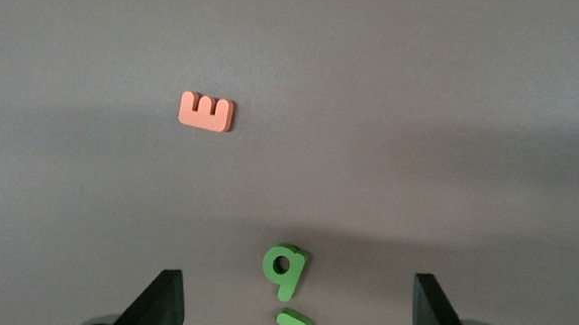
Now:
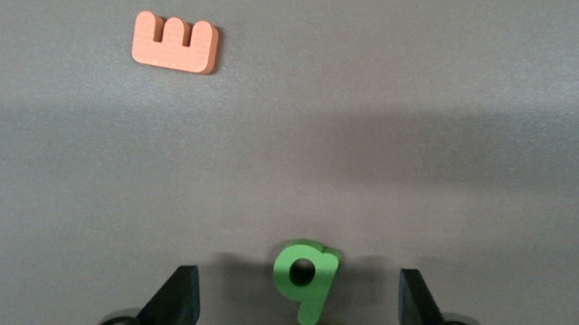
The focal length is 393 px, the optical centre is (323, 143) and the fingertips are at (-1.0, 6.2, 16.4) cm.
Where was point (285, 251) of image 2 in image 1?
[270, 250]
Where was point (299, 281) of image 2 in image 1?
[279, 270]
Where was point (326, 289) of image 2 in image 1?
[297, 276]
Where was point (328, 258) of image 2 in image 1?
[299, 257]
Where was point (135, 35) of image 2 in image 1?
[181, 106]
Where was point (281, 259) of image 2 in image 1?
[267, 256]
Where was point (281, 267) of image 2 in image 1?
[267, 261]
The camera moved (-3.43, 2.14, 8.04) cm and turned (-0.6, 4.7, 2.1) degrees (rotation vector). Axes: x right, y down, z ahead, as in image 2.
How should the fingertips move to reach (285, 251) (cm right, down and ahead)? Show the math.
In image 1: (270, 250)
Lens distortion: small
Without the rotation = (270, 250) rotated by (0.6, -4.7, -2.1) degrees = (241, 250)
Disparity in x = 241 − 285 = -44 px
Pixels from centre = 241 − 323 = -82 px
Depth = (focal length × move right − pixels from centre × move ahead) / disparity = (393 × (-3.43) − (-82) × 8.04) / (-44) = (-1347.99 − (-659.28)) / (-44) = -688.71 / (-44) = 15.7 cm
Right of the camera = (x − centre x) × depth / focal length = (285 − 323) × 15.7 / 393 = -1.5 cm
Down from the camera = (y − centre y) × depth / focal length = (251 − 143) × 15.7 / 393 = 4.3 cm
Offset = (right, down, depth) − fingertips = (-1.5, 4.3, 15.7) − (-1.0, 6.2, 16.4) = (-0.5, -1.9, -0.7) cm
Between the fingers? no
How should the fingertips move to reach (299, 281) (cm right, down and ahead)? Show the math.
In image 1: (279, 270)
Lens distortion: small
Without the rotation = (279, 270) rotated by (0.6, -4.7, -2.1) degrees = (251, 269)
Disparity in x = 251 − 299 = -48 px
Pixels from centre = 251 − 323 = -72 px
Depth = (focal length × move right − pixels from centre × move ahead) / disparity = (393 × (-3.43) − (-72) × 8.04) / (-48) = (-1347.99 − (-578.88)) / (-48) = -769.11 / (-48) = 16.0 cm
Right of the camera = (x − centre x) × depth / focal length = (299 − 323) × 16.0 / 393 = -1.0 cm
Down from the camera = (y − centre y) × depth / focal length = (281 − 143) × 16.0 / 393 = 5.6 cm
Offset = (right, down, depth) − fingertips = (-1.0, 5.6, 16.0) − (-1.0, 6.2, 16.4) = (0.0, -0.6, -0.4) cm
Between the fingers? yes
